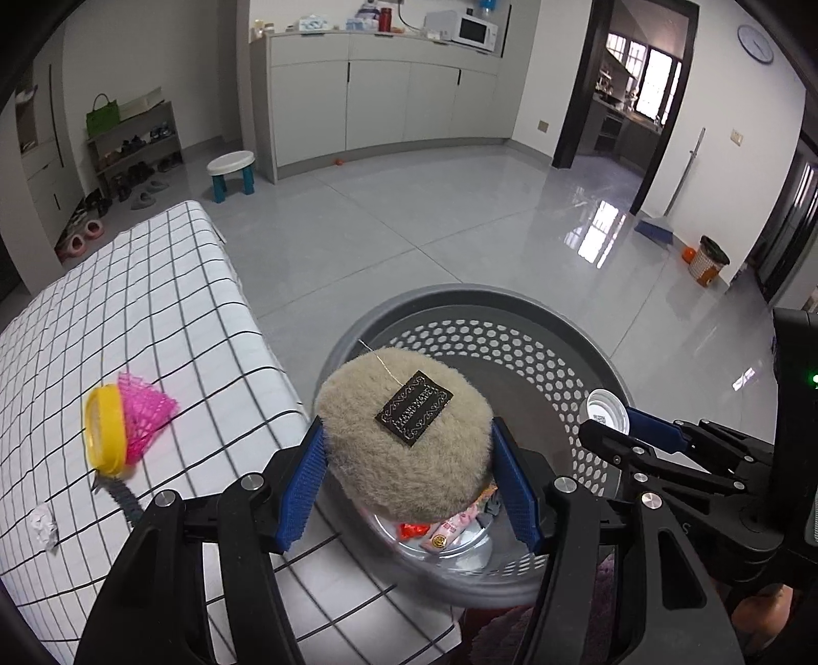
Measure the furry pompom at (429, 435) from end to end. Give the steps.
Actual size: about 6.0 cm
Endpoints: (325, 434), (490, 437)
Size in pixels = sqrt((490 - 325)^2 + (437 - 434)^2) = 165 px
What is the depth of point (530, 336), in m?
0.301
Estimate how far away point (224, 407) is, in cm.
20.8
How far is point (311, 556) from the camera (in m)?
0.153
